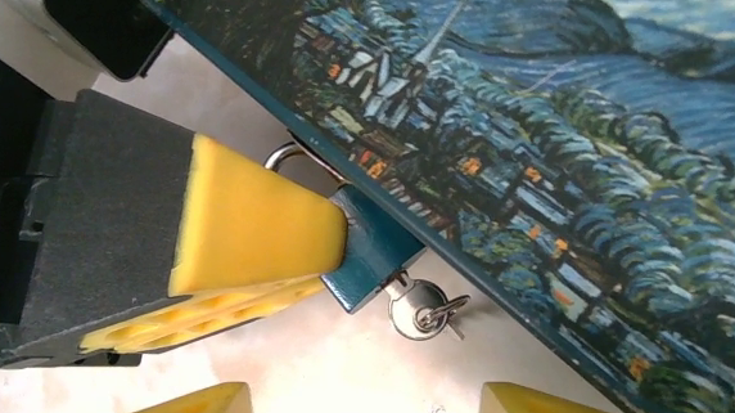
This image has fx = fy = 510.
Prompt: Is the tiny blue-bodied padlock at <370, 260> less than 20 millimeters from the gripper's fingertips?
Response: No

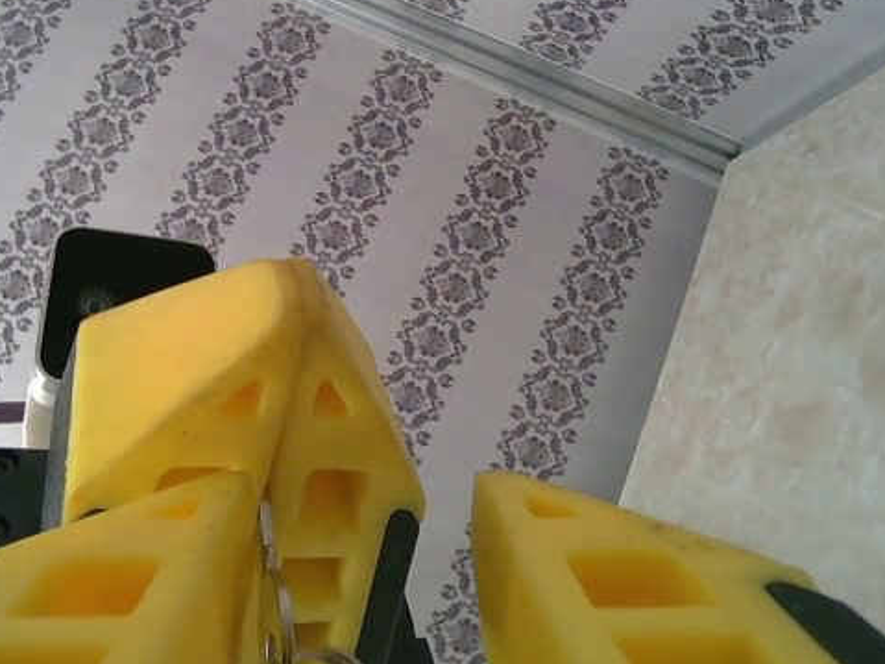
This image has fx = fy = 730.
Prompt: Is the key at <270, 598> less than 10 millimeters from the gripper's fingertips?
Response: No

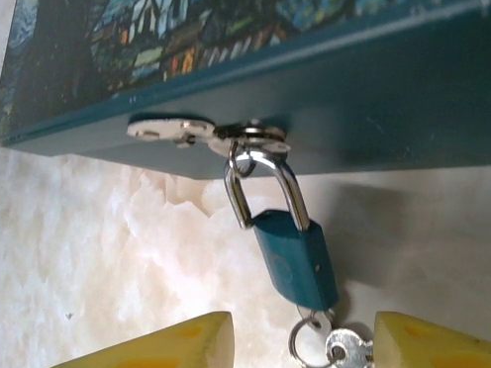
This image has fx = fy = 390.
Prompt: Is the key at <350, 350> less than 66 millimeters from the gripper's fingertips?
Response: Yes

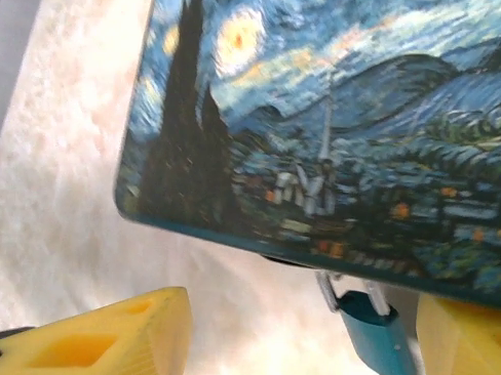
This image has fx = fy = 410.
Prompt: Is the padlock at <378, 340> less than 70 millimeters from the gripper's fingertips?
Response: Yes

